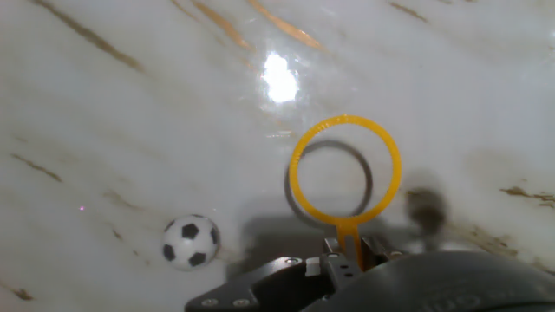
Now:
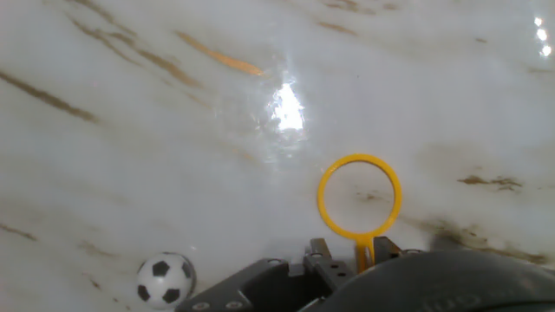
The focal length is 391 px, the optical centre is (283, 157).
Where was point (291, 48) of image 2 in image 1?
[353, 24]
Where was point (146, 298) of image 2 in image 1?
[171, 258]
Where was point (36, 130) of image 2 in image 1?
[76, 68]
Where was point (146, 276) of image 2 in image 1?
[174, 236]
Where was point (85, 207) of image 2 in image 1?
[117, 156]
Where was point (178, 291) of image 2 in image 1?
[204, 255]
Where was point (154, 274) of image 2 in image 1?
[183, 235]
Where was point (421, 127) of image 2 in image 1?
[473, 129]
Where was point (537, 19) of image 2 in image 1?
out of view
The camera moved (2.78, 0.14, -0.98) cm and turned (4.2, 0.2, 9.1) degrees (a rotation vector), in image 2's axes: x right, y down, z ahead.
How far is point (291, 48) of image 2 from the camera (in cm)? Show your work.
Match in image 1: (353, 24)
Lens distortion: small
Corrected for the turn = (353, 24) rotated by (-4.2, -0.2, -9.1) degrees = (331, 46)
Disparity in x = 331 − 291 = 40 px
Pixels from centre = 331 − 283 = 48 px
Depth = (focal length × move right − pixels from centre × move ahead) ÷ disparity = (391 × 2.78 − 48 × (-0.98)) ÷ 40 = (1086.98 − (-47.04)) ÷ 40 = 1134.02 ÷ 40 = 28.4 cm
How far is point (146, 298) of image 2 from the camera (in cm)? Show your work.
Match in image 1: (171, 258)
Lens distortion: small
Corrected for the turn = (171, 258) rotated by (-4.2, -0.2, -9.1) degrees = (187, 306)
Disparity in x = 187 − 146 = 41 px
Pixels from centre = 187 − 283 = -96 px
Depth = (focal length × move right − pixels from centre × move ahead) ÷ disparity = (391 × 2.78 − (-96) × (-0.98)) ÷ 41 = (1086.98 − 94.08) ÷ 41 = 992.9 ÷ 41 = 24.2 cm
